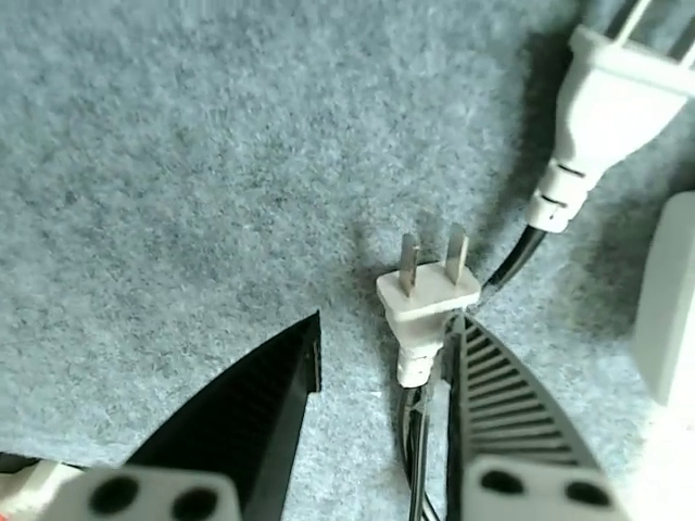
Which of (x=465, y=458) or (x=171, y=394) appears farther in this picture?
(x=171, y=394)

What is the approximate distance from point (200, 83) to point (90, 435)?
5.80 inches

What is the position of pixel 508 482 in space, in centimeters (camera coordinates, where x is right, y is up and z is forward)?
(2.5, -3.4, 7.5)

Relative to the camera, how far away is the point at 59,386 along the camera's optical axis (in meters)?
0.17

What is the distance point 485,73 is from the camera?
10.0cm

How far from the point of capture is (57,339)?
0.16 meters

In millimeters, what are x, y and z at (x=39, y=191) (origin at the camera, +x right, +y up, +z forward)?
(-81, 18, 129)

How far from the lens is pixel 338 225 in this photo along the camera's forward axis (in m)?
0.12

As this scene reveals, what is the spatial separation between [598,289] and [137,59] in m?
0.12

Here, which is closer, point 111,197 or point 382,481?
point 111,197

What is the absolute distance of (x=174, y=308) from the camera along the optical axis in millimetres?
146

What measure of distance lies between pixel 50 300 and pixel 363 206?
104 mm

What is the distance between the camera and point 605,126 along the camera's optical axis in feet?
0.30

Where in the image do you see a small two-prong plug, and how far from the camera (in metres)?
(429,296), 0.118 metres

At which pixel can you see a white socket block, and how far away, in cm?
(665, 294), 11.1 cm

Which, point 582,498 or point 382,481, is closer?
point 582,498

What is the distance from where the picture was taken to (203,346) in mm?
154

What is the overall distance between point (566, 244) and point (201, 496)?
98 mm

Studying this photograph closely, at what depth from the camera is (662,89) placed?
8.7 centimetres
